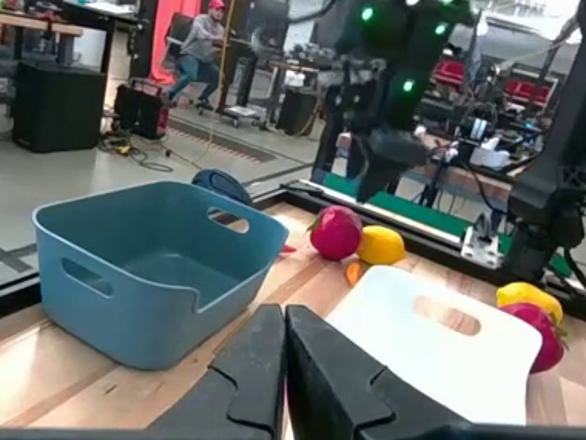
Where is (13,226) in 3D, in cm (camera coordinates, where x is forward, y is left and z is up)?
(235.3, 139.3, -2.9)

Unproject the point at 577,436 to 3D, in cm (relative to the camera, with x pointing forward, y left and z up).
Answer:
(3.7, -2.0, -1.5)

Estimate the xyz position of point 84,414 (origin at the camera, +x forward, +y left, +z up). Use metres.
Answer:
(0.289, 0.128, -0.119)

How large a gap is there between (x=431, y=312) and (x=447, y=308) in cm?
1.4

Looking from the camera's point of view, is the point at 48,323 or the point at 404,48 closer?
the point at 48,323

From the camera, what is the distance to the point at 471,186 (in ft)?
5.905

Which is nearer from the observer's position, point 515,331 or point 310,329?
point 310,329

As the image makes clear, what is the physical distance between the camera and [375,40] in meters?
0.487

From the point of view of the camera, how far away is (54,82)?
3.353 meters

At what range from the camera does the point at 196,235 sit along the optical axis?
507mm

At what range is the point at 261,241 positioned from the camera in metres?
0.491

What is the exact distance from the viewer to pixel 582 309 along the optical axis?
0.697m

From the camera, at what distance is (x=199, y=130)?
5.050 m

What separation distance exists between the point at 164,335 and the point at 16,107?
3.725 meters

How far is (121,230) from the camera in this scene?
0.438m

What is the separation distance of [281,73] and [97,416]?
487.3 cm

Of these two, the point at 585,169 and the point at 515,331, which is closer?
the point at 515,331

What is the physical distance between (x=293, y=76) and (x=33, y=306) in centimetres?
482.1

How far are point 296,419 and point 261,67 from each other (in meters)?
4.974

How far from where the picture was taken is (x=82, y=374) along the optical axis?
0.320 m

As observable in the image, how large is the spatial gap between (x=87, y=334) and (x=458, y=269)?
55.4cm

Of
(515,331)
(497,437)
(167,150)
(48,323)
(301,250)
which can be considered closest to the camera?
(497,437)

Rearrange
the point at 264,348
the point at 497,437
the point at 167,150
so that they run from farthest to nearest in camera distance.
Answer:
the point at 167,150 > the point at 264,348 > the point at 497,437
